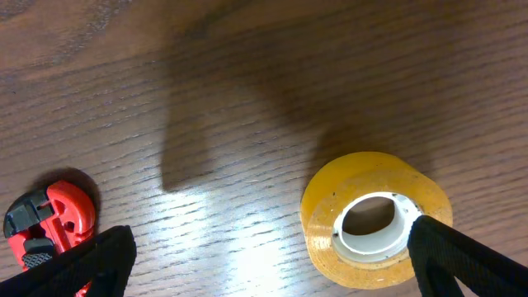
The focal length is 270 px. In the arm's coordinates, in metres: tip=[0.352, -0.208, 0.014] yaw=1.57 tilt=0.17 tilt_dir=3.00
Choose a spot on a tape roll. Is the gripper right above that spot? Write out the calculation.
Tape roll: at (364, 261)
Where the gripper would land: (260, 210)
Error right in the picture ≈ 0.043 m
Error up in the picture ≈ -0.015 m
Picture right, in the arm's axes = (cos(yaw), sin(yaw)) = (cos(1.57), sin(1.57)) = (0.001, 1.000)
Picture up, in the arm's axes = (-sin(yaw), cos(yaw)) = (-1.000, 0.001)
Move = error right × picture right + error up × picture up = 0.043 × (0.001, 1.000) + (-0.015) × (-1.000, 0.001) = (0.015, 0.043) m
Goal = tip + move = (0.352, -0.208) + (0.015, 0.043) = (0.367, -0.165) m
Distance to move = √(0.015² + 0.043²) = 0.046 m
Lined up (within 0.02 m)? 0.046 ≥ 0.02, so no
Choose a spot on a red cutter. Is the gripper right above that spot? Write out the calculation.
Red cutter: at (50, 215)
Where the gripper would land: (260, 210)
Error right in the picture ≈ -0.088 m
Error up in the picture ≈ 0.001 m
Picture right, in the arm's axes = (cos(yaw), sin(yaw)) = (cos(1.57), sin(1.57)) = (0.001, 1.000)
Picture up, in the arm's axes = (-sin(yaw), cos(yaw)) = (-1.000, 0.001)
Move = error right × picture right + error up × picture up = -0.088 × (0.001, 1.000) + 0.001 × (-1.000, 0.001) = (-0.001, -0.088) m
Goal = tip + move = (0.352, -0.208) + (-0.001, -0.088) = (0.351, -0.296) m
Distance to move = √((-0.001)² + (-0.088)²) = 0.088 m
Lined up (within 0.02 m)? 0.088 ≥ 0.02, so no
